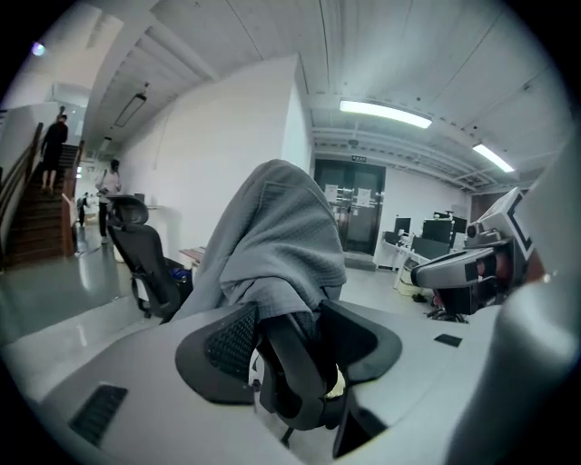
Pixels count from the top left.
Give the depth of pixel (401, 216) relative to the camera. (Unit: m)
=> 2.97 metres
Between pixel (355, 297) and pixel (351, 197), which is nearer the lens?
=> pixel (355, 297)
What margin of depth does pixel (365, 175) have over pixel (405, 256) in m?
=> 1.16 metres
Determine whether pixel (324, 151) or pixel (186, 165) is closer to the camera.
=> pixel (186, 165)
